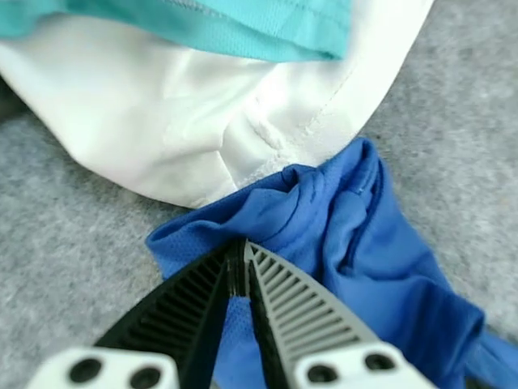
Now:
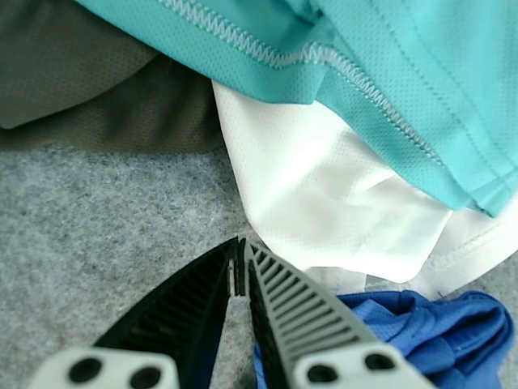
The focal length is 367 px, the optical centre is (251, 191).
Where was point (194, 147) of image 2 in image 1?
[3, 115]
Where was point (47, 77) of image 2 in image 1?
out of view
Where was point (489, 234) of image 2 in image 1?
[349, 78]
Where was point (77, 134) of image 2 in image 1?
out of view
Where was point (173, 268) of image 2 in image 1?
[42, 240]
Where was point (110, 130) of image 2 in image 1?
out of view
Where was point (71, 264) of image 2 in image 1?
out of view
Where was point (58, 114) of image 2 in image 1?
out of view
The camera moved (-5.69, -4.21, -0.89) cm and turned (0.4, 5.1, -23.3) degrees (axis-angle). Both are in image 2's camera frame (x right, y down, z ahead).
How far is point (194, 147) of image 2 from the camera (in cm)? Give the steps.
Match in image 1: (3, 115)
Lens distortion: small
Without the rotation = (3, 115) rotated by (-0.4, -5.1, 23.3) degrees = (8, 9)
Shift in x = 8 - 194 = -186 px
Pixels from centre = 8 - 251 = -243 px
Depth = (focal length * move right - pixels from centre * move ahead) / shift = (367 * (-5.69) - (-243) * (-0.89)) / (-186) = (-2088.23 - 216.27) / (-186) = -2304.5 / (-186) = 12.4 cm
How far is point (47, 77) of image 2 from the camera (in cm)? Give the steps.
Match in image 1: out of view, so can't triangulate
Depth ≈ 10.6 cm
